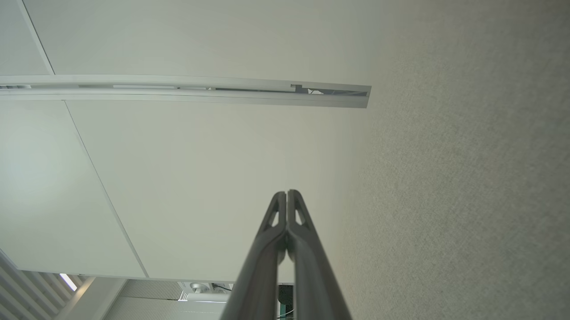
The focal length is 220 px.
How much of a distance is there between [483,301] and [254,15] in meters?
0.724

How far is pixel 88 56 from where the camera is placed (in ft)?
2.098

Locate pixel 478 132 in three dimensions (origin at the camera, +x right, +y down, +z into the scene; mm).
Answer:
(140, -33, 152)

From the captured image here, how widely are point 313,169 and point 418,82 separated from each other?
613 millimetres

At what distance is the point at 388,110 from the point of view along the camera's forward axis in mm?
295

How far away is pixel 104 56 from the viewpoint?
640 mm

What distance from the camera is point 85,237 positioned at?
106.1 cm

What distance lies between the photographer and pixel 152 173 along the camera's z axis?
86.2cm

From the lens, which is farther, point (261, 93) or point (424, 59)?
point (261, 93)

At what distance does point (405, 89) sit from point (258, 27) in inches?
20.34

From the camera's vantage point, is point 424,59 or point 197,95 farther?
point 197,95

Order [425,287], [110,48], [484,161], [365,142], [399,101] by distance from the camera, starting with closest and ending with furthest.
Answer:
[484,161] < [425,287] < [399,101] < [365,142] < [110,48]

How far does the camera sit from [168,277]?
1209 mm

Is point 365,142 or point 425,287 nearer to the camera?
point 425,287

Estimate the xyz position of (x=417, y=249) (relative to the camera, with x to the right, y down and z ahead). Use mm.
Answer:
(133, 72, 216)

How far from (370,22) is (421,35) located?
0.466m

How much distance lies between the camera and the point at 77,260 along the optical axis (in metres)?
1.161

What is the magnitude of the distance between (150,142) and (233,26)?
1.608 feet

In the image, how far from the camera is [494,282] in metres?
0.138

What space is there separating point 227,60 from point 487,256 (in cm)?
71.8

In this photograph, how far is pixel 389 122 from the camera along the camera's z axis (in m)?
0.289

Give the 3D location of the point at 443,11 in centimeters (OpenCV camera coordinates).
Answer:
(14.6, -15.2, 19.1)

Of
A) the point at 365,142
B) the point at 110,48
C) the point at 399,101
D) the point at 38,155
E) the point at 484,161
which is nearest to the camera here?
the point at 484,161
